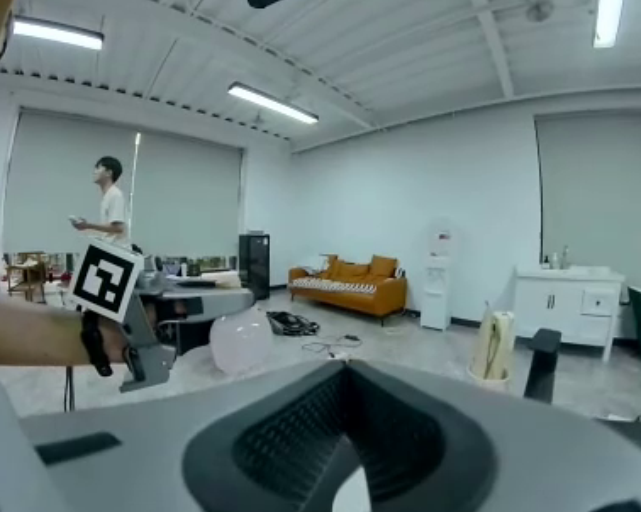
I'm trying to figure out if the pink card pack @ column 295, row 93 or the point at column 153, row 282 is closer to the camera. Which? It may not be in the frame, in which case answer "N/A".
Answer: N/A
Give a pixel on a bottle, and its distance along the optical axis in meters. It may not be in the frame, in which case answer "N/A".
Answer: column 241, row 339, 0.30 m
